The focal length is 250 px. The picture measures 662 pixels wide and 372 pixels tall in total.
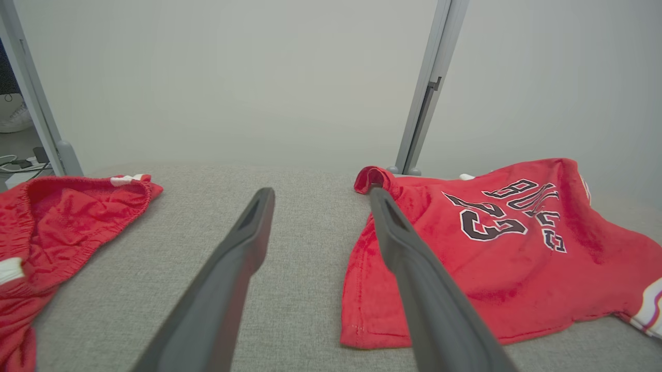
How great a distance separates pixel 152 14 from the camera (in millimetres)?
545

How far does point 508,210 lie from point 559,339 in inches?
6.91

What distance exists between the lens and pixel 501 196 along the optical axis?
0.36 metres

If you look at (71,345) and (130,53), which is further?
(130,53)

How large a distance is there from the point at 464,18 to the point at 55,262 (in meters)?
0.79

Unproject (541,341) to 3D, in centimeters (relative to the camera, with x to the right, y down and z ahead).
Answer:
(17.5, 13.4, 19.8)

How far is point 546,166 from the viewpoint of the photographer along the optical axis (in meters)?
0.38

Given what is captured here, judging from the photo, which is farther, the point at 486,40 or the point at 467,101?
the point at 467,101

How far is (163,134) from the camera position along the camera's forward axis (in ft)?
2.25

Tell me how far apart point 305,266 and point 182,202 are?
7.29 inches

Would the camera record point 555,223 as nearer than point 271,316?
No

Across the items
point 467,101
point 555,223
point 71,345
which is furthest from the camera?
point 467,101

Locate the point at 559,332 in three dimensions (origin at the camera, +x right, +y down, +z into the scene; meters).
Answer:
(0.198, 0.132, 0.205)

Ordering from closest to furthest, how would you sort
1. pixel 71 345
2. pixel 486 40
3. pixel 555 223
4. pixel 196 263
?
pixel 71 345 → pixel 196 263 → pixel 555 223 → pixel 486 40

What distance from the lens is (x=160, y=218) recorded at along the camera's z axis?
0.28 meters

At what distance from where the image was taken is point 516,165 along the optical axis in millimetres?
402

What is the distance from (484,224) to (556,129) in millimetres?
619

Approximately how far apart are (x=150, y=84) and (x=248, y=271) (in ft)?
2.43

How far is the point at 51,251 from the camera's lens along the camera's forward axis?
22.1 cm

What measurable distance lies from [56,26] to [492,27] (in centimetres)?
101.4

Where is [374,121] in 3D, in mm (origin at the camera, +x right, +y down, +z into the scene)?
(123, -157, 678)

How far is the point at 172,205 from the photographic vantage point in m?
0.31

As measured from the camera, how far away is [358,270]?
0.23 metres
